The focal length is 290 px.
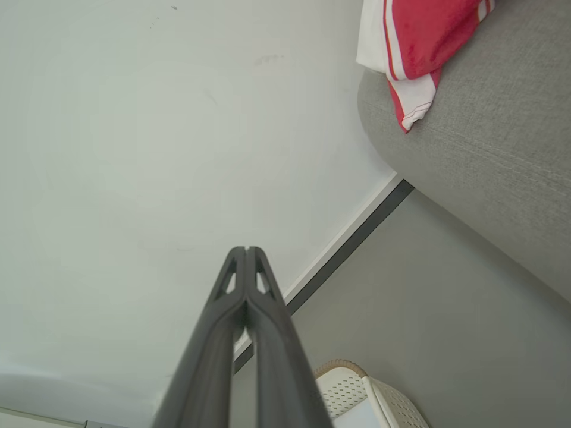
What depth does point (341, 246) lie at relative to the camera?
2.475 ft

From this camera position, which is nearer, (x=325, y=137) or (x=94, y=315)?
(x=325, y=137)

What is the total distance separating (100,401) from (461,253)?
1.165 metres

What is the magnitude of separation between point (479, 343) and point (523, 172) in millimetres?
366

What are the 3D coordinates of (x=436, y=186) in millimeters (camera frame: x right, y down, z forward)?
(158, -29, 326)

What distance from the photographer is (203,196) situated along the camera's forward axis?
61.1cm

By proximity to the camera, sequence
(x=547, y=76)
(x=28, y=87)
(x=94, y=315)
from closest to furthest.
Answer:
(x=547, y=76)
(x=28, y=87)
(x=94, y=315)

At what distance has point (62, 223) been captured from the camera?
56.5cm

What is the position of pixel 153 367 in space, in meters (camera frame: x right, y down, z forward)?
(-0.421, 0.491, 0.844)

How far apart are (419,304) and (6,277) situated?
3.008 ft

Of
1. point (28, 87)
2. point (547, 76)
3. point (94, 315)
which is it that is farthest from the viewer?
point (94, 315)

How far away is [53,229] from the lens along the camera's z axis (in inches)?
22.27

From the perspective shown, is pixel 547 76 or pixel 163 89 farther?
pixel 163 89

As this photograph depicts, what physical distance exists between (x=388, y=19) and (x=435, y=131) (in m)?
0.113

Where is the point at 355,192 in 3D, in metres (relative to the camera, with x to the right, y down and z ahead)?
(0.159, -0.049, 0.694)

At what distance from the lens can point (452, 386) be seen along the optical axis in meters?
0.457

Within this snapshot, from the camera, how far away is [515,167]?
0.706 feet

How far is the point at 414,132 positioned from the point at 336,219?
1.362ft

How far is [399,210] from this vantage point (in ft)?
2.364

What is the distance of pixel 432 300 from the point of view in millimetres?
555

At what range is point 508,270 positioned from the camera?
0.483 meters

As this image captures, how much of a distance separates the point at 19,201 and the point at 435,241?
848mm
